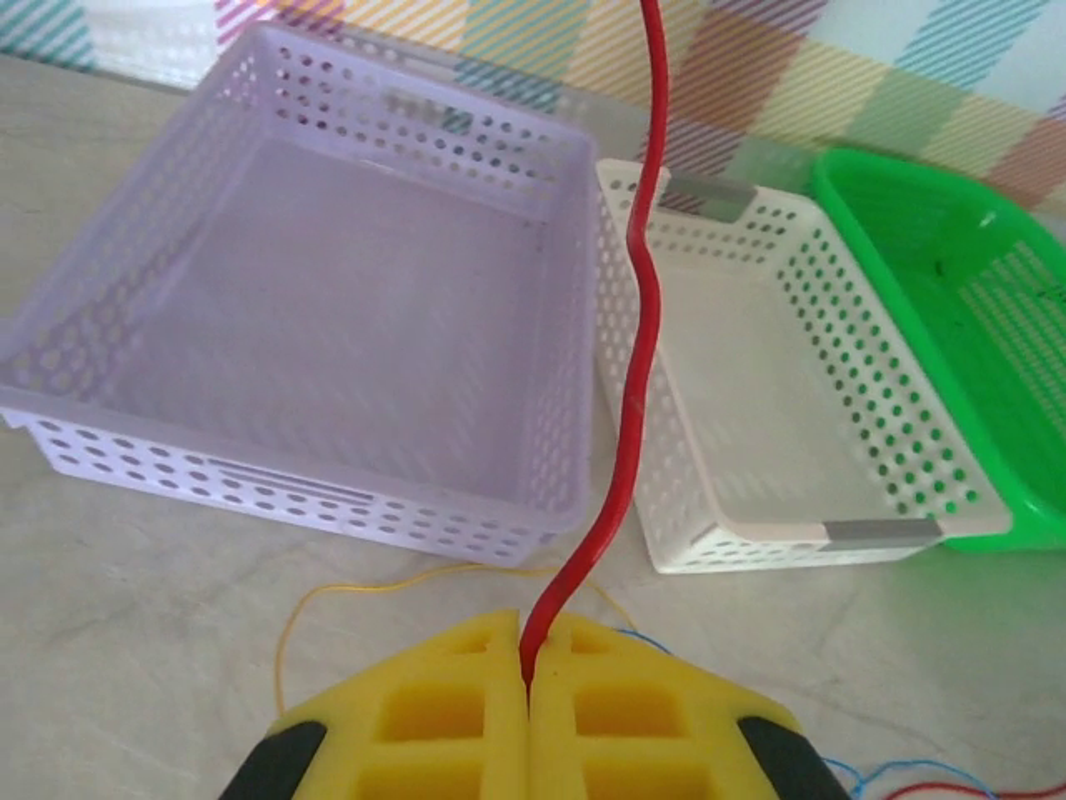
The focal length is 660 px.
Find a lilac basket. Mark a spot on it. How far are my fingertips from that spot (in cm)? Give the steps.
Where the fingertips would meet: pixel (529, 649), depth ≈ 9.3 cm
Lilac basket: pixel (317, 320), depth ≈ 41.2 cm
Forward = object depth - fingertip depth = 41.2 - 9.3 = 31.9 cm
Right of the fingertips ≈ -13.1 cm
Down from the fingertips ≈ -8.6 cm
Distance = √(forward² + right² + down²) = √(31.9² + (-13.1)² + (-8.6)²) = 35.5 cm
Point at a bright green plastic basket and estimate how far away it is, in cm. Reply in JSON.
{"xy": [968, 274], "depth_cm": 65.0}
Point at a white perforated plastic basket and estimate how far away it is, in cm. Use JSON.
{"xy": [805, 445], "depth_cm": 47.8}
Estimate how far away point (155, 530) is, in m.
0.313
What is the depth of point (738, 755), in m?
0.058
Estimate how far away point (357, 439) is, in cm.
37.3
